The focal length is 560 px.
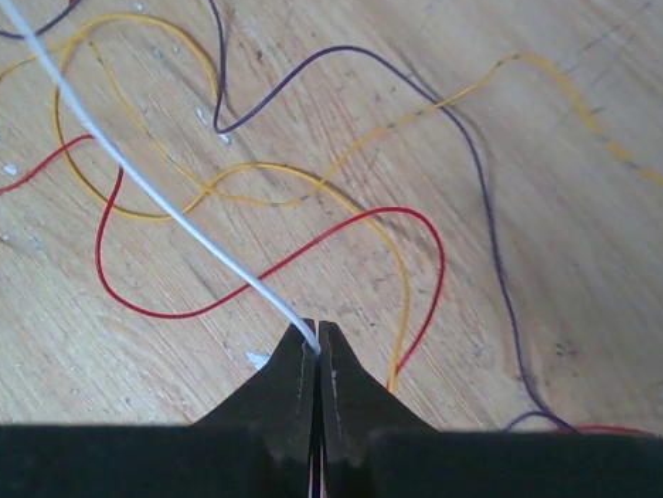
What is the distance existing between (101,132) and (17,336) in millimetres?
108

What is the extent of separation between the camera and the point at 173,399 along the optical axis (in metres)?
0.255

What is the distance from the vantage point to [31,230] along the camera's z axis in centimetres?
27.2

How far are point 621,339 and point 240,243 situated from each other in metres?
0.170

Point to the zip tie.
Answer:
[136,176]

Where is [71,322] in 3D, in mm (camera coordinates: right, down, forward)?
(-125, 35, 265)

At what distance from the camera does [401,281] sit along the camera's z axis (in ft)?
0.800

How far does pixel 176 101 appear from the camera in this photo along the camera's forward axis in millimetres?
266

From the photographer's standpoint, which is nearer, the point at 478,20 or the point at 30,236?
the point at 478,20

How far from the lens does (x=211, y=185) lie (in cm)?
26.0

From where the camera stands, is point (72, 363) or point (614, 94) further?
point (72, 363)

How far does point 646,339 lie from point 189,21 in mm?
251

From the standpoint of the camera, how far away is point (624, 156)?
23.4cm

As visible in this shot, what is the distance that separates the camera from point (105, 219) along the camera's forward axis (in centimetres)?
26.7

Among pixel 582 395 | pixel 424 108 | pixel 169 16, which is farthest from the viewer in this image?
pixel 169 16

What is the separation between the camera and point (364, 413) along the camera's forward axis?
0.084 meters

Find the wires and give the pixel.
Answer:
(305,249)

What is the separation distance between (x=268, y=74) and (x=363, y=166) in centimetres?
6.3

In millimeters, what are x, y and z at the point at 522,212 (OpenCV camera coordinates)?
(82, -16, 239)
